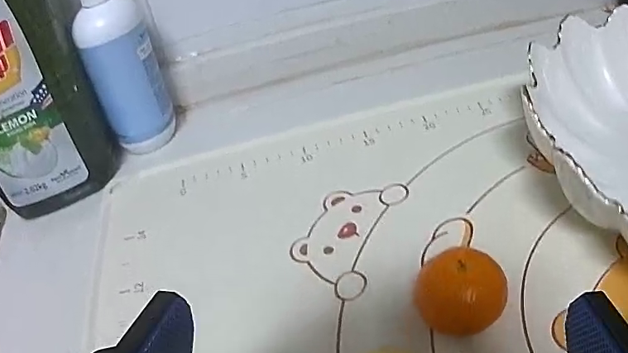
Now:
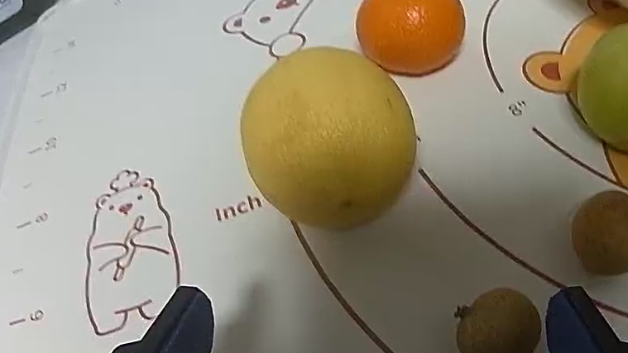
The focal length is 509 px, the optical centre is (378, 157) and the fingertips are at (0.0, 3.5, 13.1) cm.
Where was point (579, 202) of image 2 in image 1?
out of view
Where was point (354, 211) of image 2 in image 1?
out of view
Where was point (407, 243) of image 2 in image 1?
out of view
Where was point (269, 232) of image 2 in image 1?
out of view
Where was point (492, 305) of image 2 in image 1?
out of view
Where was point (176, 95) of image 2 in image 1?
[253, 326]
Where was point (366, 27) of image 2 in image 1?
[423, 299]
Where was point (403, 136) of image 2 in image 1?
out of view
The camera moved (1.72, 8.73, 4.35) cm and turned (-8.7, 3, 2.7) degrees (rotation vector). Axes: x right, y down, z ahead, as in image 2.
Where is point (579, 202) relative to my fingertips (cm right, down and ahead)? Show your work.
Match in image 1: out of view, so can't triangulate
Depth ≈ 16.9 cm
Right of the camera ≈ 7.1 cm
Down from the camera ≈ 1.6 cm
Offset = (right, down, depth) − fingertips = (7.1, 1.6, 16.9) − (0.0, 3.5, 13.1) = (7.1, -1.9, 3.8) cm
Between the fingers? no
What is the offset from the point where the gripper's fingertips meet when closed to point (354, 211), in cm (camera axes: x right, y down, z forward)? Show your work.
Match in image 1: out of view, so can't triangulate
Depth ≈ 14.8 cm
Right of the camera = (x − centre x) × depth ÷ focal length = (354 − 378) × 14.8 ÷ 509 = -0.7 cm
Down from the camera = (y − centre y) × depth ÷ focal length = (211 − 157) × 14.8 ÷ 509 = 1.6 cm
Offset = (right, down, depth) − fingertips = (-0.7, 1.6, 14.8) − (0.0, 3.5, 13.1) = (-0.7, -1.9, 1.7) cm
Between the fingers? no
